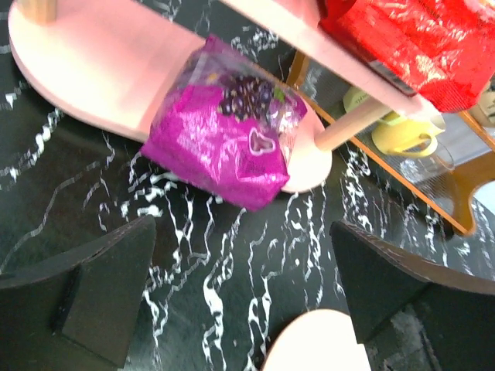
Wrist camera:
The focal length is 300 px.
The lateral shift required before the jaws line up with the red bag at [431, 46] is 11.3 centimeters right.
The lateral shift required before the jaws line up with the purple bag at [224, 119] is 1.9 centimeters left.
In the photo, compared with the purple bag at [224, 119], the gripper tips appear lower.
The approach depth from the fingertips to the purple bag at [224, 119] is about 12.6 centimeters.
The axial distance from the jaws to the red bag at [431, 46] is 10.2 centimeters.
